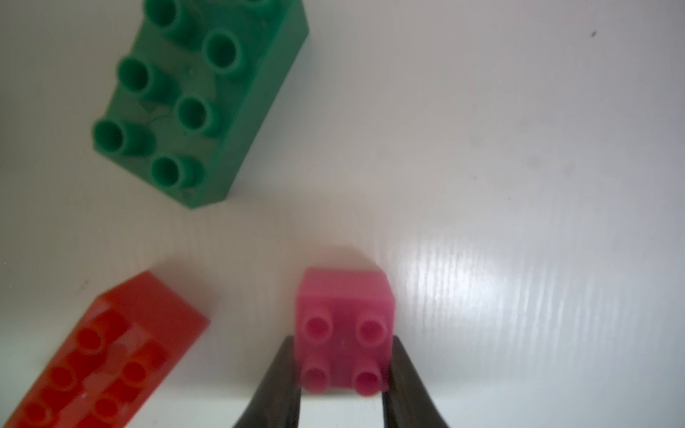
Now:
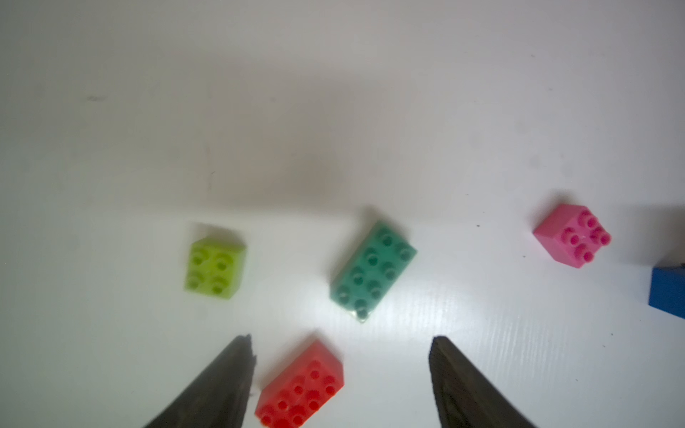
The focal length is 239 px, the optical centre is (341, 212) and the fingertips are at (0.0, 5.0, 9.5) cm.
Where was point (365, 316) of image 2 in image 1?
[180, 180]
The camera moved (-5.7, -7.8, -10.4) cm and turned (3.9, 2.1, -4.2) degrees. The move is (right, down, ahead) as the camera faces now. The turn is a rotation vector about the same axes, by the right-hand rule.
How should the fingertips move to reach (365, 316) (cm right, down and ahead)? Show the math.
Match in image 1: (180, 180)
Lens distortion: small
Without the rotation = (180, 180) rotated by (-3.9, -2.1, 4.2) degrees = (171, 184)
Parallax in x = 171 - 365 = -194 px
Pixels from centre = 171 - 341 = -170 px
Depth = (focal length * move right - pixels from centre * move ahead) / parallax = (239 * (-5.7) - (-170) * (-10.4)) / (-194) = (-1362.3 - 1768) / (-194) = -3130.3 / (-194) = 16.1 cm
Right of the camera: about 1.6 cm
Down from the camera: about 6.6 cm
Offset = (right, down, depth) - fingertips = (1.6, 6.6, 16.1) - (0.0, 5.0, 9.5) = (1.6, 1.6, 6.6) cm
Between the fingers? no
